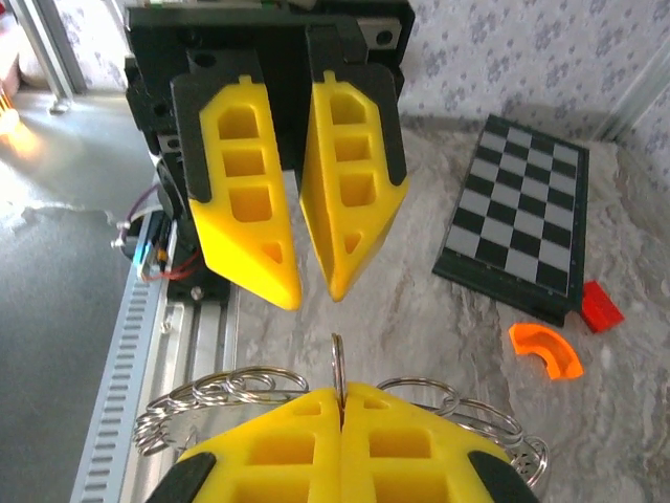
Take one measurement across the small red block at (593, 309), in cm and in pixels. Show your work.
True span ≈ 4.0 cm
Edges: (582, 318), (608, 298)
Span in pixels = √((608 − 582)² + (318 − 298)²) = 33 px
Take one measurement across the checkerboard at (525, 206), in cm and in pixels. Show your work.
True span ≈ 17.5 cm
Edges: (465, 186), (583, 226)
Span in pixels = √((583 − 465)² + (226 − 186)²) = 125 px
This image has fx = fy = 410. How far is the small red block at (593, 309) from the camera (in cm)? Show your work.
Depth = focal length × true span / span in pixels = 410 × 4.0 / 33 = 49.7 cm
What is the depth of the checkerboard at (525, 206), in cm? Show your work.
Depth = focal length × true span / span in pixels = 410 × 17.5 / 125 = 57.4 cm
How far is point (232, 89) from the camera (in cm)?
11.8
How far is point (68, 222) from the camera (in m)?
0.518
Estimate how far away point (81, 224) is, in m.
0.518
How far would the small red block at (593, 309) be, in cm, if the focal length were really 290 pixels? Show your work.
Depth = focal length × true span / span in pixels = 290 × 4.0 / 33 = 35.2 cm
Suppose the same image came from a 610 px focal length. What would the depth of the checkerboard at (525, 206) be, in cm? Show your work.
Depth = focal length × true span / span in pixels = 610 × 17.5 / 125 = 85.4 cm
